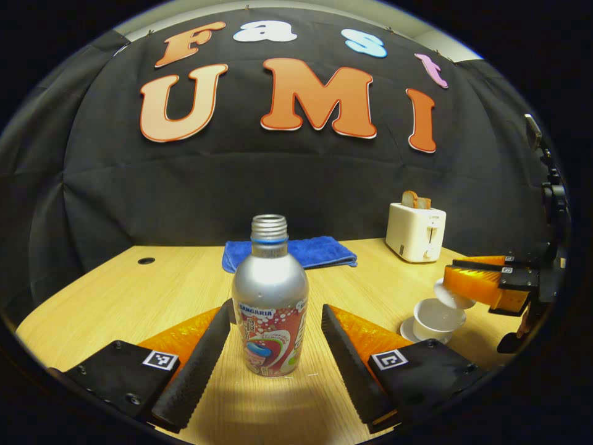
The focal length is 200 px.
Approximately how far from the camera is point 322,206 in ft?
1.91

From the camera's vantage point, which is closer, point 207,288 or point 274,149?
point 207,288

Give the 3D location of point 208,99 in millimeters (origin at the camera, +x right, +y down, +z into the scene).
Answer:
(-235, -403, 416)

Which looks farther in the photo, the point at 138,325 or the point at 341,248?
the point at 341,248

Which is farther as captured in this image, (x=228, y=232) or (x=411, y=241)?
(x=228, y=232)

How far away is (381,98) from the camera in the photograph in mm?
507

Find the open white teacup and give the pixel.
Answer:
[437,316]

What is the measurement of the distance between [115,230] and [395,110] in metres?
1.08

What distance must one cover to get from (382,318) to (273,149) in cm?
50.2

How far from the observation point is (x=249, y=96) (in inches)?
17.25

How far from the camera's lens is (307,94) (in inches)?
18.12

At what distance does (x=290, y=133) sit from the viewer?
494 mm

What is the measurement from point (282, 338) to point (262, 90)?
617 mm

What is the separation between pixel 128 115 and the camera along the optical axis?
37.0 centimetres

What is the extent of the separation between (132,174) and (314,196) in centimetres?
57.3

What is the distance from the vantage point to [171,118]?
0.41 m

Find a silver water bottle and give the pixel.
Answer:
(269,296)

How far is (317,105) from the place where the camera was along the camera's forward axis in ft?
1.56

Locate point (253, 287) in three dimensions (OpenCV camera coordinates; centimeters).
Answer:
(-2.7, 4.8, 12.1)
